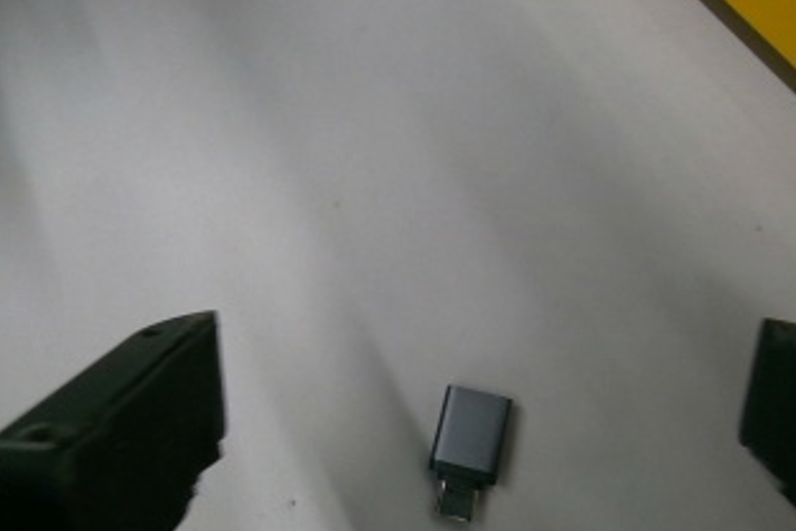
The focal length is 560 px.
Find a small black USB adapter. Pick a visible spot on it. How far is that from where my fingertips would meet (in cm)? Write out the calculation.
Where the fingertips would meet: at (470, 324), depth ≈ 11.2 cm
Small black USB adapter: at (469, 438), depth ≈ 11.6 cm
Ahead = object depth - fingertip depth = 11.6 - 11.2 = 0.4 cm
Right of the fingertips ≈ 0.0 cm
Down from the fingertips ≈ 2.4 cm
Total distance = √(ahead² + right² + down²) = √(0.4² + 0.0² + 2.4²) = 2.4 cm
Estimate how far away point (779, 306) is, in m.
0.128
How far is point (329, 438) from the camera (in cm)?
12.6
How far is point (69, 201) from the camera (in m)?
0.153
